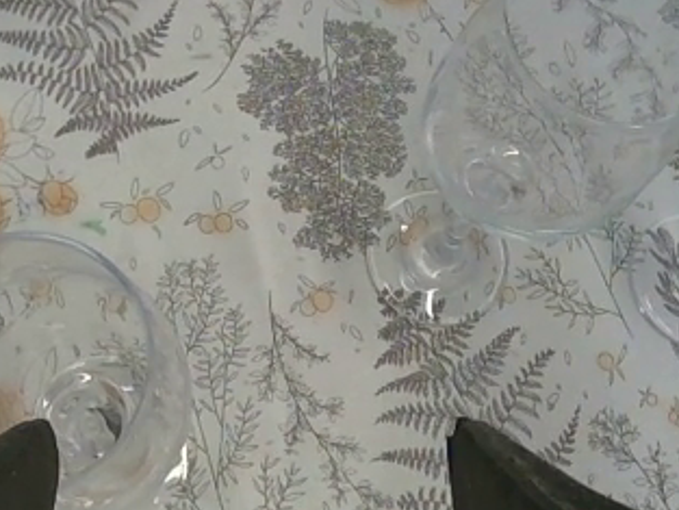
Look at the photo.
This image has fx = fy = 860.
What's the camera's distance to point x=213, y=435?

14.9 inches

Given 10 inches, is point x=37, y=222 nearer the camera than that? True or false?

false

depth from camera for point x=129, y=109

16.8 inches

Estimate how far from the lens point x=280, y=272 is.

16.1 inches

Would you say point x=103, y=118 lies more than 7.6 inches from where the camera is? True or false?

true

